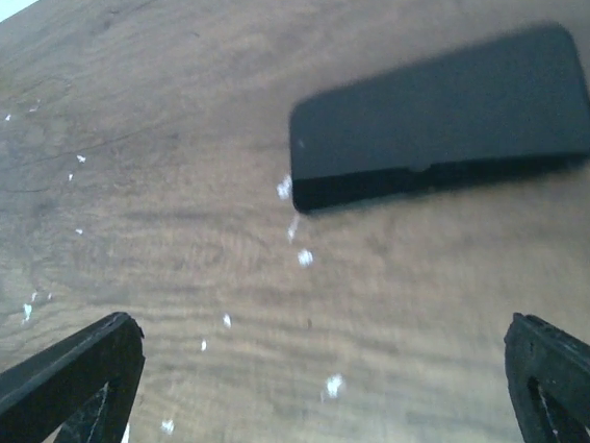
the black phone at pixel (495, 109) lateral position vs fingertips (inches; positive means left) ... -3.1
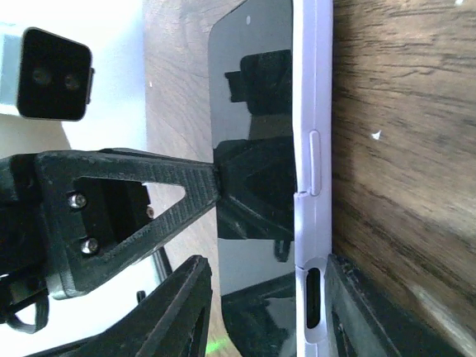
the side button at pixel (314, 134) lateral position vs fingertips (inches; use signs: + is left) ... -0.5
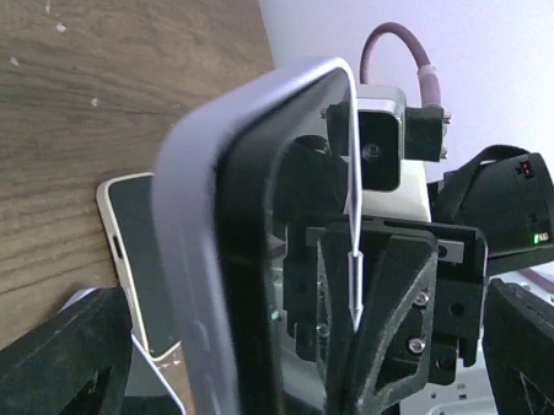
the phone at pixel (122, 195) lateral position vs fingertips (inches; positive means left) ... 5.9
